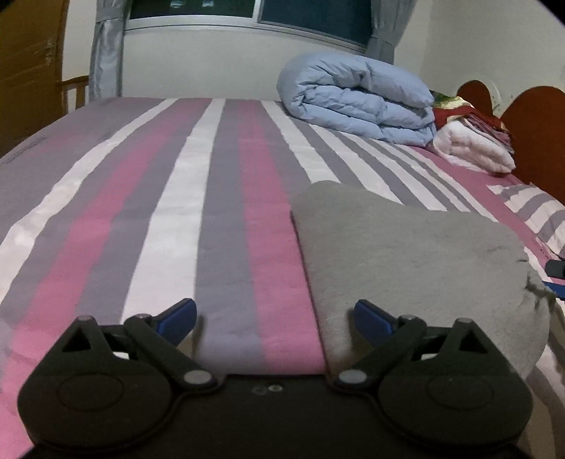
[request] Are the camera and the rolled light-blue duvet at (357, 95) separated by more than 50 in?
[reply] nope
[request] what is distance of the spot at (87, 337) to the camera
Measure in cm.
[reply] It's roughly 7.0 cm from the lens.
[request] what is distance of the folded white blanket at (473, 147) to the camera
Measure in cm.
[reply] The camera is 76.2 cm from the folded white blanket at (473, 147).
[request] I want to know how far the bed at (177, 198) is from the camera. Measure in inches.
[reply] That's 11.9 in.
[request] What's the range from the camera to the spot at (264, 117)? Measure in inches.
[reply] Somewhere near 28.5 in.
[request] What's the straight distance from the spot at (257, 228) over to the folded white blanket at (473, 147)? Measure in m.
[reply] Roughly 0.993 m.
